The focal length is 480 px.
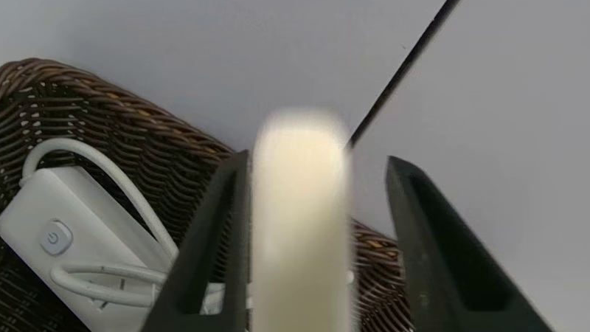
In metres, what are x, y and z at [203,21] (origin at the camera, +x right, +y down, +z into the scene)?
(-0.041, -0.065, 0.216)

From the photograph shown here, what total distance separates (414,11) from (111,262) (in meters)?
0.183

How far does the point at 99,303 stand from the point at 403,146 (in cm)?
17.5

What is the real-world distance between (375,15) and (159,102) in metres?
0.140

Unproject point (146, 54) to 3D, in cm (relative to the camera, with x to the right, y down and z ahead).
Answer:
(-7.7, -5.8, 24.5)

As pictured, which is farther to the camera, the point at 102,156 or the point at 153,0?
the point at 102,156

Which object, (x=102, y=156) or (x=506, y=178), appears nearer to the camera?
(x=506, y=178)

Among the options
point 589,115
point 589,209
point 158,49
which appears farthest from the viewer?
point 158,49

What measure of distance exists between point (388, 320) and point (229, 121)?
0.153 meters

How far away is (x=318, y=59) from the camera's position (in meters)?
0.207

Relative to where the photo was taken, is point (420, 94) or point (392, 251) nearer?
point (420, 94)

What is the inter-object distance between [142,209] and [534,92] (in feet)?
0.623

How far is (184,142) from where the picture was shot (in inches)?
10.37

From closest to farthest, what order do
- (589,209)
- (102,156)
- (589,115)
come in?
(589,115), (589,209), (102,156)

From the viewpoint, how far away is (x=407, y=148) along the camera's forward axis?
223 mm

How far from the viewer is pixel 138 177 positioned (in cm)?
29.0

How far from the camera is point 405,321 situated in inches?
10.96

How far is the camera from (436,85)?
19.4 cm

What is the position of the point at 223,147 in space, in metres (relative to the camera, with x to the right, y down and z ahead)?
(-0.040, -0.010, 0.265)

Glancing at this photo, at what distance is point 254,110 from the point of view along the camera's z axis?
0.800 feet

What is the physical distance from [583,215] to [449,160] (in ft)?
0.206

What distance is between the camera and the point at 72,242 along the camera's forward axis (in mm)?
246

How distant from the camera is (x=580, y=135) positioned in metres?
0.186
